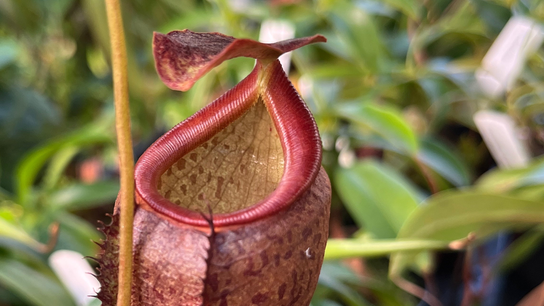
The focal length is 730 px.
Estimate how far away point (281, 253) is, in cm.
14.8
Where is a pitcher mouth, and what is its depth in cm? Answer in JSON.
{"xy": [215, 122], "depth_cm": 16.4}
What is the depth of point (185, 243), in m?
0.146
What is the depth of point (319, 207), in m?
0.153
